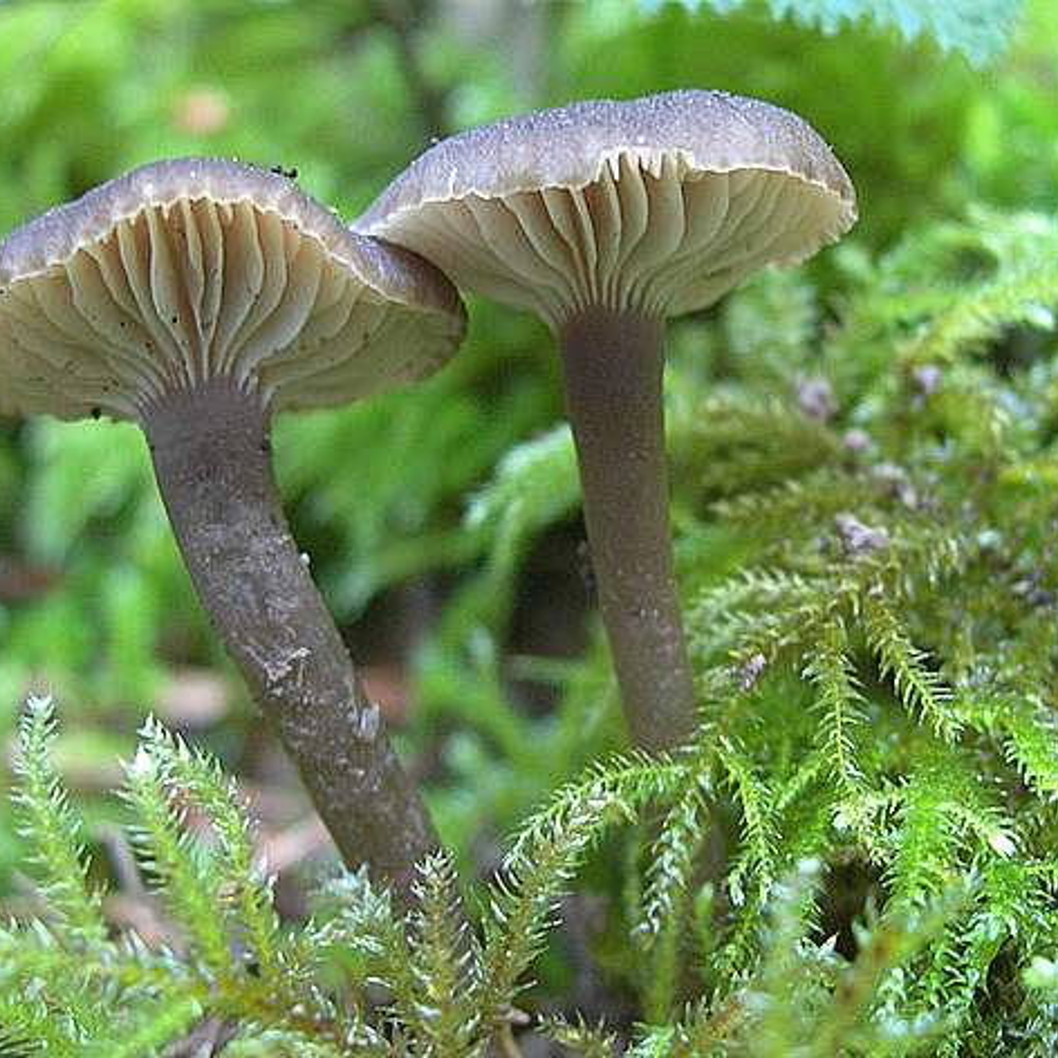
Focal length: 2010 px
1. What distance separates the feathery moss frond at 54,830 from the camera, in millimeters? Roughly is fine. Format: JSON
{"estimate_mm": 121}
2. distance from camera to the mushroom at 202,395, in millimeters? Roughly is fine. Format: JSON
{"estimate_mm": 134}
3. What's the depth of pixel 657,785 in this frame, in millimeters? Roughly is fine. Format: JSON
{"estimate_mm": 132}
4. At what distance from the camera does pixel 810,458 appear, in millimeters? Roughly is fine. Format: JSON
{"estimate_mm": 159}
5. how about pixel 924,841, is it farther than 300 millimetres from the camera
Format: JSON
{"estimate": false}
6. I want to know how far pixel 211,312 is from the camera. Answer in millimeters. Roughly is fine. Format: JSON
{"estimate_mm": 130}
